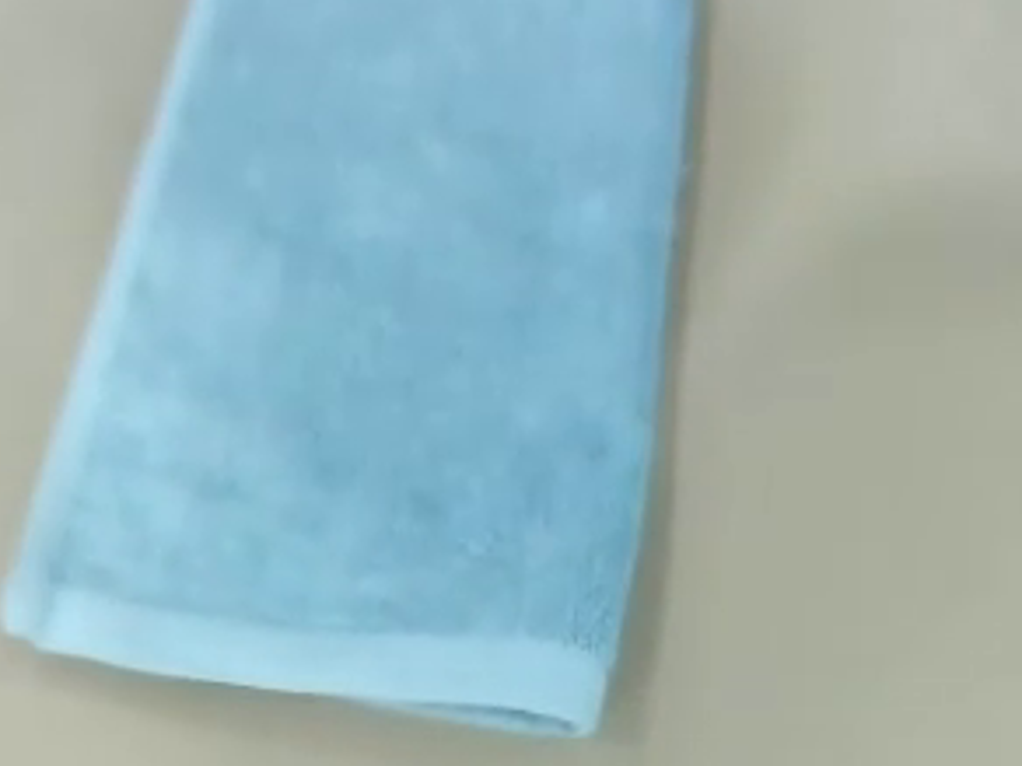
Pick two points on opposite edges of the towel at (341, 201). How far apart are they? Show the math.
Actual size ≈ 16.7 cm
Opposite edges: (140, 170), (670, 252)
Apparent size = √((670 − 140)² + (252 − 170)²) = 536 px
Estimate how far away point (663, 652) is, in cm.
34.5
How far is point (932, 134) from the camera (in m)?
0.389
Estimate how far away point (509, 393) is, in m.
0.359
